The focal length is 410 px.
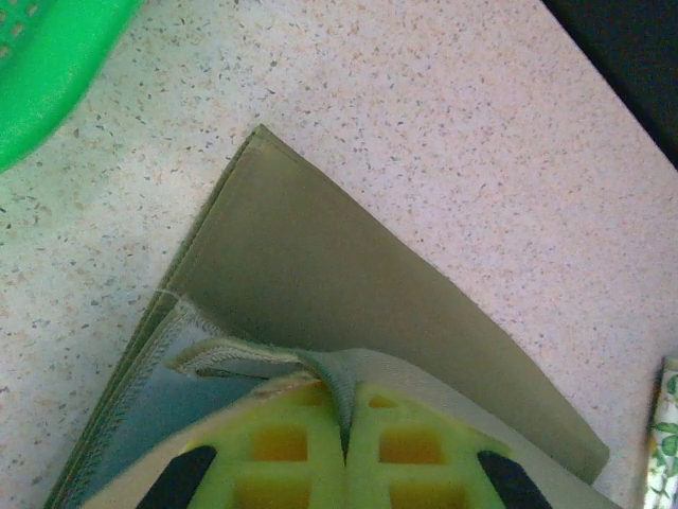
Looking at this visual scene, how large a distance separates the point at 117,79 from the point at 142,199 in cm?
5.9

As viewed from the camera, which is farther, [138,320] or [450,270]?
[450,270]

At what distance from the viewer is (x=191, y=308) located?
0.705 feet

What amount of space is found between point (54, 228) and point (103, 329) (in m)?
0.052

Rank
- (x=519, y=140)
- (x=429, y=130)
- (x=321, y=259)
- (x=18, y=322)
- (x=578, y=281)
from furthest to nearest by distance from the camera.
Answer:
(x=578, y=281), (x=519, y=140), (x=429, y=130), (x=321, y=259), (x=18, y=322)

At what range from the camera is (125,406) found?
200mm

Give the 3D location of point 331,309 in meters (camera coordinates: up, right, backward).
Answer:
(-0.034, -0.005, -0.253)

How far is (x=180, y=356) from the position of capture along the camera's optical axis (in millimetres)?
209

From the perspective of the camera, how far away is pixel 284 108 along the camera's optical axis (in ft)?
0.787

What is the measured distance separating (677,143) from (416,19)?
350 mm

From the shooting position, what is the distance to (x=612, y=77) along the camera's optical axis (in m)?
0.397

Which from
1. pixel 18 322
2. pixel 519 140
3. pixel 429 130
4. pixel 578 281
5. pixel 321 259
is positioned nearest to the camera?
pixel 18 322

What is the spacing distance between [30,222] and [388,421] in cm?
19.0

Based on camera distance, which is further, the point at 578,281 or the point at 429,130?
the point at 578,281

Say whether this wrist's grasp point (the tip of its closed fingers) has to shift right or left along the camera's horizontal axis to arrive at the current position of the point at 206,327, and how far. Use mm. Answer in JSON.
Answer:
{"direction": "left", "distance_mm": 72}

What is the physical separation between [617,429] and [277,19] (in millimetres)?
468

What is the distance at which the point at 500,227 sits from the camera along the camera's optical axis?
0.324m

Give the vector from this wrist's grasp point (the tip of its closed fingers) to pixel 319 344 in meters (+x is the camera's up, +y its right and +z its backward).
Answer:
(-0.020, -0.013, -0.156)

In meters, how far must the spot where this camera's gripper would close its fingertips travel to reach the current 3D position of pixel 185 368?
0.145

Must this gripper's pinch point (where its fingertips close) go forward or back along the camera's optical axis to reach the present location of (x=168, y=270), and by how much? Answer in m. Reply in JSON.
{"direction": "forward", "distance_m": 0.117}

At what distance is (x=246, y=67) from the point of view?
0.752ft

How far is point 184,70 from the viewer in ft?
0.701

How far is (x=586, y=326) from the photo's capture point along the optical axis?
14.88 inches

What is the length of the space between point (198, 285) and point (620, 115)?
42.9 centimetres

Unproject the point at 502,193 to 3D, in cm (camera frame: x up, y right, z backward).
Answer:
(4.8, 13.0, -32.6)

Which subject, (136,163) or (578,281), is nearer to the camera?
(136,163)

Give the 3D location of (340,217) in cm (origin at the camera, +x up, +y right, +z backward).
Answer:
(2.2, 0.1, -25.6)
